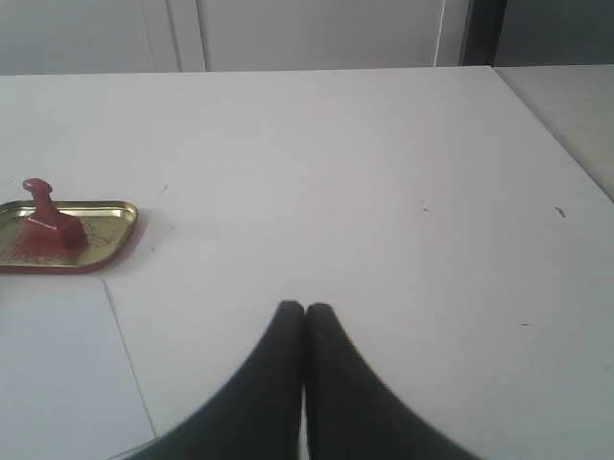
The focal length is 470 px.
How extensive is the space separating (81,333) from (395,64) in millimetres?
666

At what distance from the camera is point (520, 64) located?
781 millimetres

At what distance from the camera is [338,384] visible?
75 mm

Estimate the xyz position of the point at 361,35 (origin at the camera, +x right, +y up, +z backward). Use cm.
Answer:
(9.2, 28.7, -78.9)

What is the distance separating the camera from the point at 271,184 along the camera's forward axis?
46.0 centimetres

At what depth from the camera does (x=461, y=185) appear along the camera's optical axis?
44.4cm

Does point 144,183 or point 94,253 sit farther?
point 144,183

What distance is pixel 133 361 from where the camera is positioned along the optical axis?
0.305 metres

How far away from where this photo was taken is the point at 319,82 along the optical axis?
66.2 cm

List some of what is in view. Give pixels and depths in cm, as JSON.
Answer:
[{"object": "lid", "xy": [106, 222], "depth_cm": 41.4}, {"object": "red stamp", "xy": [47, 220], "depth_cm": 39.9}]

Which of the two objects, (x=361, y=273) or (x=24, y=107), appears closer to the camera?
(x=361, y=273)

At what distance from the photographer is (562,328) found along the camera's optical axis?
308mm

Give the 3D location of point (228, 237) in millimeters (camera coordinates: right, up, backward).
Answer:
(-65, -24, -398)

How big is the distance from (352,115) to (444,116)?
10.8 cm

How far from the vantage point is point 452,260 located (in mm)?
363

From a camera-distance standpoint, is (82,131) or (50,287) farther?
(82,131)

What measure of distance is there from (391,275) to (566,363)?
121 millimetres

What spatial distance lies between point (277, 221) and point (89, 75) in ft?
1.592
